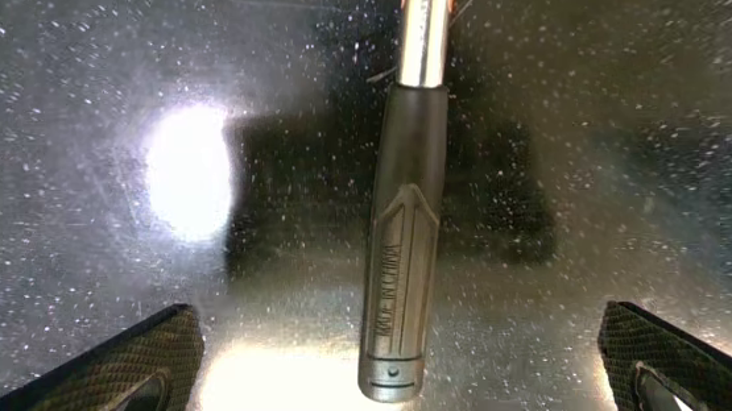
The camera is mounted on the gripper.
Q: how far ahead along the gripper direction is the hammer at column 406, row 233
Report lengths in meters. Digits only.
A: 0.005
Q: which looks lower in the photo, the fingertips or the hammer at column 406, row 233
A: The fingertips
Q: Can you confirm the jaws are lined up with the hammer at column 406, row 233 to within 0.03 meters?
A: Yes
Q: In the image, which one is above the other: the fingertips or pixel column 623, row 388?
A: The fingertips
